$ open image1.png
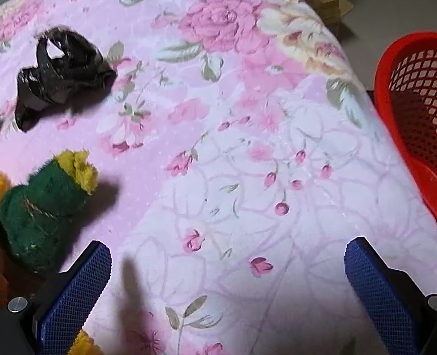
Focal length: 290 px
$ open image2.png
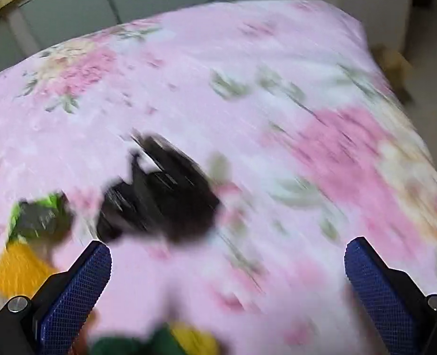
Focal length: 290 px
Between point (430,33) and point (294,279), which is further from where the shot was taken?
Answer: Point (430,33).
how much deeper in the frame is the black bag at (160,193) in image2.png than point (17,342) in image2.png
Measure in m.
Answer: 0.111 metres.
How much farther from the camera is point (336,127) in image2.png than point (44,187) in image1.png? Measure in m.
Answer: 0.077 metres.
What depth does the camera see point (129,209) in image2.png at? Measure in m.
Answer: 0.159 metres.
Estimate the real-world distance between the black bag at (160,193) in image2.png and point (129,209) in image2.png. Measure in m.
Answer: 0.020 metres.
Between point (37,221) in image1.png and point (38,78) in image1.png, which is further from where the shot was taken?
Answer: Point (38,78) in image1.png.
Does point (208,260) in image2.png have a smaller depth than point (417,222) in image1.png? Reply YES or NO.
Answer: NO.
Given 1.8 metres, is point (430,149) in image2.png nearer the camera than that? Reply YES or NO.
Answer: YES.
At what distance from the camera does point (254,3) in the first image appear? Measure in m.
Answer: 0.199 metres.
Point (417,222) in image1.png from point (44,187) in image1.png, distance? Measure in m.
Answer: 0.178 metres.
